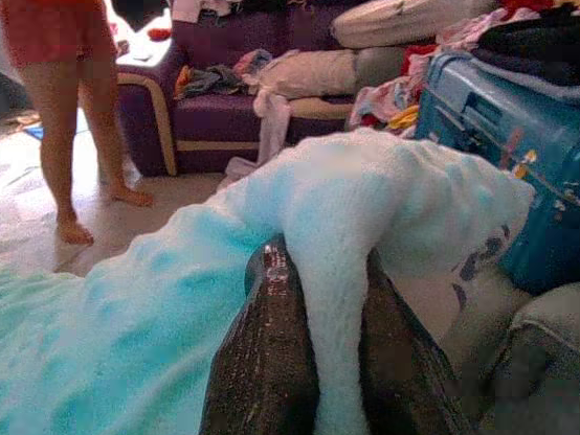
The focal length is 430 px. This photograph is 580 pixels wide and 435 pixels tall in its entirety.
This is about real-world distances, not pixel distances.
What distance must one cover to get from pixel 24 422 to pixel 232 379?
0.07m

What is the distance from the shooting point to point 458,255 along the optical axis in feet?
0.43

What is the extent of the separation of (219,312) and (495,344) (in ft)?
2.19

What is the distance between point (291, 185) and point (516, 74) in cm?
79.3

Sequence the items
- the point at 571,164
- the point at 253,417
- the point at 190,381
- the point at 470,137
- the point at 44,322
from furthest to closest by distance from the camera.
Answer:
the point at 470,137, the point at 571,164, the point at 44,322, the point at 190,381, the point at 253,417

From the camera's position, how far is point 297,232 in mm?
78

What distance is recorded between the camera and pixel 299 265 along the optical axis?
73mm

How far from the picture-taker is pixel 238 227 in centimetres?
11.9

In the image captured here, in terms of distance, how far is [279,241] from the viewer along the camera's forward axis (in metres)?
0.08

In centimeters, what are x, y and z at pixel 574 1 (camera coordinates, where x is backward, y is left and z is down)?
(-120.2, -78.1, -59.5)

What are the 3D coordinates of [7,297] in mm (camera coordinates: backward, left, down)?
(-190, 131, 37)

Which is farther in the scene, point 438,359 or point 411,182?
point 411,182

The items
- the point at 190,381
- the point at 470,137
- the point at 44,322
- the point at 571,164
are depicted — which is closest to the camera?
the point at 190,381

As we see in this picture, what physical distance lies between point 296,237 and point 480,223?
8.4cm

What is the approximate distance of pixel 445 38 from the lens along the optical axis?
1.27 metres

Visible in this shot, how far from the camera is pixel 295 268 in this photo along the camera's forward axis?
2.92 inches

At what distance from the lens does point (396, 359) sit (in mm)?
61

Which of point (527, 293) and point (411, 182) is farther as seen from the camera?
point (527, 293)

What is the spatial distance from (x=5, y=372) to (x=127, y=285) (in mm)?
46

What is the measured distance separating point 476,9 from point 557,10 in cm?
31.9

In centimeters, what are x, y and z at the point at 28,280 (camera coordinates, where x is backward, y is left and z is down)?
(-20.3, 12.9, 3.1)

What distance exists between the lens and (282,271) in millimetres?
73

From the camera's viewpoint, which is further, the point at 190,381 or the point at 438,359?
the point at 190,381
